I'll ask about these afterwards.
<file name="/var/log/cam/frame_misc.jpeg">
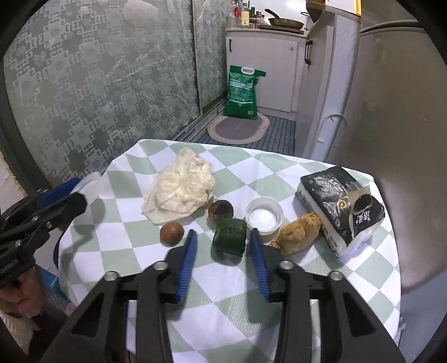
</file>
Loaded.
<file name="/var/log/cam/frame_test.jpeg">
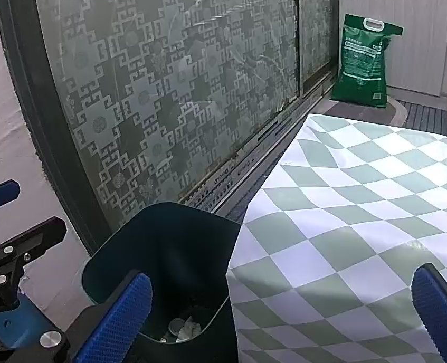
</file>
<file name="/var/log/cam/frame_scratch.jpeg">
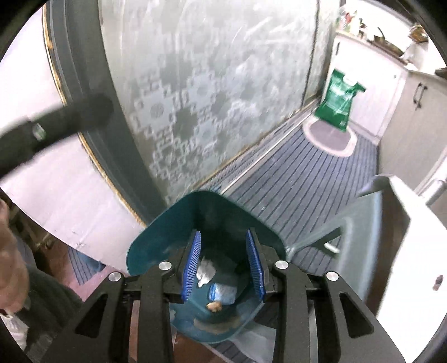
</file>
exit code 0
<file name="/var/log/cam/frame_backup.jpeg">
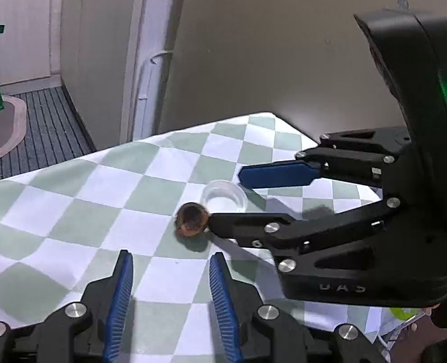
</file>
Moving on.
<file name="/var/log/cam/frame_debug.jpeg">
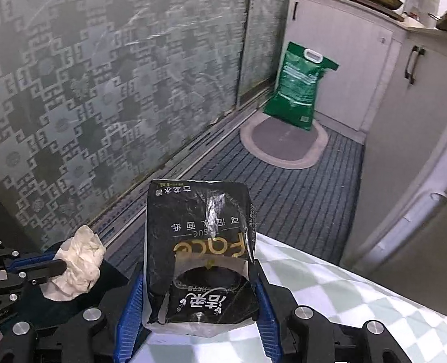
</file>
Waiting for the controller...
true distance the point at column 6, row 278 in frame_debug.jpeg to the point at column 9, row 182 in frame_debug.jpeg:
0.264 meters
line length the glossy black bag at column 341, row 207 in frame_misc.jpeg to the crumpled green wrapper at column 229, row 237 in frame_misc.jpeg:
0.083 meters
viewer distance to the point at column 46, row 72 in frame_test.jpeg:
0.410 meters
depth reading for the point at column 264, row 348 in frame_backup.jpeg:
0.067 meters
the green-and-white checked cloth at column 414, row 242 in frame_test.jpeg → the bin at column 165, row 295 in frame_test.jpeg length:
0.540 meters
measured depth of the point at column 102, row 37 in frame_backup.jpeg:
0.556 meters
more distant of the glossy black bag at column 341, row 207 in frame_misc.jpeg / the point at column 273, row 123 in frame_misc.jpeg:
The point at column 273, row 123 in frame_misc.jpeg
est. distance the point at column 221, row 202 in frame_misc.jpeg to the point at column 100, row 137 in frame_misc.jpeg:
0.528 meters
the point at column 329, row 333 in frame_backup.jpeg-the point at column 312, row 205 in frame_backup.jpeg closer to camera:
The point at column 329, row 333 in frame_backup.jpeg
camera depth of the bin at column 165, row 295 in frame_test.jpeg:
0.630 meters
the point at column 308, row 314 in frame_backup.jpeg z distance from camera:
0.134 meters
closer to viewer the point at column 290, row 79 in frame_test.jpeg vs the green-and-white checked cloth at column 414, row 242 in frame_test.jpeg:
The green-and-white checked cloth at column 414, row 242 in frame_test.jpeg
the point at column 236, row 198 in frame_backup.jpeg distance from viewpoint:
0.193 meters
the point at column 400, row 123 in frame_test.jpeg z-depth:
1.202 meters
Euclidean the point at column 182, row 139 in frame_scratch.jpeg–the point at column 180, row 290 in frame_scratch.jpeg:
0.339 meters
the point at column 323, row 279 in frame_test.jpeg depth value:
0.205 meters
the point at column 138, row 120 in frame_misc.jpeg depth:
0.577 meters
